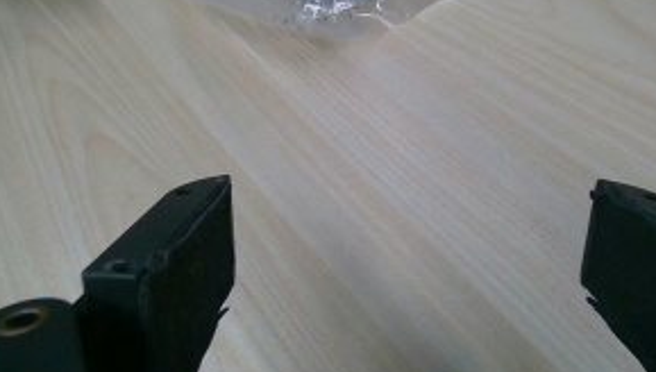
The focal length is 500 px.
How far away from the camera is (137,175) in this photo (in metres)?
0.18

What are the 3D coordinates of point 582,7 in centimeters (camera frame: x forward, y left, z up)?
(17.9, -9.7, 6.8)

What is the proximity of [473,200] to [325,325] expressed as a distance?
0.06 metres

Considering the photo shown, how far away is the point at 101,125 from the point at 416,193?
0.424ft

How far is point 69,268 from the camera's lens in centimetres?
17.1

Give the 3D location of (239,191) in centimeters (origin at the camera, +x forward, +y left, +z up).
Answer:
(17.0, 3.0, -0.2)

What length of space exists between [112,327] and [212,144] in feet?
0.40

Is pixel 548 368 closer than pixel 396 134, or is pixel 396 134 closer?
pixel 548 368

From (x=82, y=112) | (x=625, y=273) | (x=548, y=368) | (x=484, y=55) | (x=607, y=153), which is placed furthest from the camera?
(x=82, y=112)

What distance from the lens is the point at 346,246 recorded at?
15.2 centimetres

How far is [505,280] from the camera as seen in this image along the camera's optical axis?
13.6 cm

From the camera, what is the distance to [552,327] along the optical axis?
128 mm

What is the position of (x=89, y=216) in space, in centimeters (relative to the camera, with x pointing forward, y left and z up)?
(18.0, 8.4, -1.1)

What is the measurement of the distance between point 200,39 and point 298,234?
10.6 cm

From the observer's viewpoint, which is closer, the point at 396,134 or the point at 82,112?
the point at 396,134

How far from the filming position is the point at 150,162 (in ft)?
0.61

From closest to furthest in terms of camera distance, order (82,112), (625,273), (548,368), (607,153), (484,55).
(625,273)
(548,368)
(607,153)
(484,55)
(82,112)

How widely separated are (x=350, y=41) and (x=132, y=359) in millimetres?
151

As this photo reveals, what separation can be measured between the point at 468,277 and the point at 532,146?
5.0 cm

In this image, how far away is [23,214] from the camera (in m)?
0.19

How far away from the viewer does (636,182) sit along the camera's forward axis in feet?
0.47

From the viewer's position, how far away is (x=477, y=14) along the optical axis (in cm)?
18.7

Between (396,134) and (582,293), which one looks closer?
(582,293)
